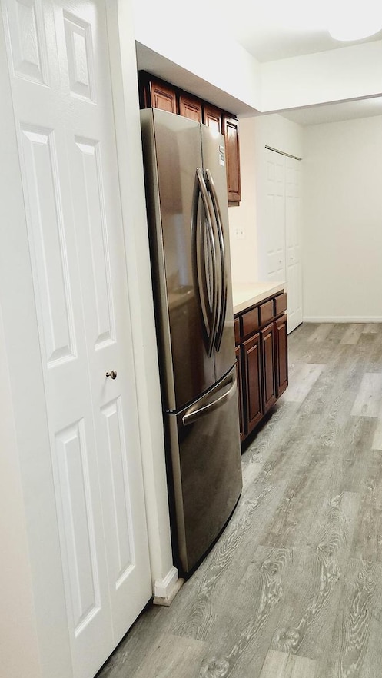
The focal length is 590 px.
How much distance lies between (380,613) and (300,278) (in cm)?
574

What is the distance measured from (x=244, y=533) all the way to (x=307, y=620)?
2.10 ft

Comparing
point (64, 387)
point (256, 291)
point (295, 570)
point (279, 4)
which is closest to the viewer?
point (64, 387)

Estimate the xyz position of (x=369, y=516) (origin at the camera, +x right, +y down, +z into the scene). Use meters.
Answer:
(0.84, 0.83, 2.77)

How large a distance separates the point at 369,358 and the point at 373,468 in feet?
8.33

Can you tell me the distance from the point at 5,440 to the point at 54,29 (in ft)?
3.55

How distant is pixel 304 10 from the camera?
11.1 ft

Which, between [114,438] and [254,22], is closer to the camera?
[114,438]

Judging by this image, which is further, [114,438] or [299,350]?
[299,350]

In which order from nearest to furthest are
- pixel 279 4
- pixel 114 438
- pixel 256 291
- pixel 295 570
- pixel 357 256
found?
pixel 114 438, pixel 295 570, pixel 279 4, pixel 256 291, pixel 357 256

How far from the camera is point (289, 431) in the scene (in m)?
3.91

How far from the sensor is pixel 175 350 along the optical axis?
2.19 metres

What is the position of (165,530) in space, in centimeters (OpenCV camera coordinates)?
(-10, 73, 222)

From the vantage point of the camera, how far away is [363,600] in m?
2.15

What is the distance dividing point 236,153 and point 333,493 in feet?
8.65

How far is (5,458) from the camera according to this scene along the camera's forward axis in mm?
1388

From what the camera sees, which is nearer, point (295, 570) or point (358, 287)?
point (295, 570)

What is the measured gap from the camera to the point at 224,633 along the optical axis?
2006 millimetres

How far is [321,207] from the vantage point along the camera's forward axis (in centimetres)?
742

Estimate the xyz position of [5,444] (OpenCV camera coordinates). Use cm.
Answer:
(-44, 25, 138)

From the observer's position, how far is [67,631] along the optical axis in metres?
1.58

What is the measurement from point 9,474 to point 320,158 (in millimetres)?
6745

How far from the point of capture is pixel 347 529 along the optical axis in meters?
2.67
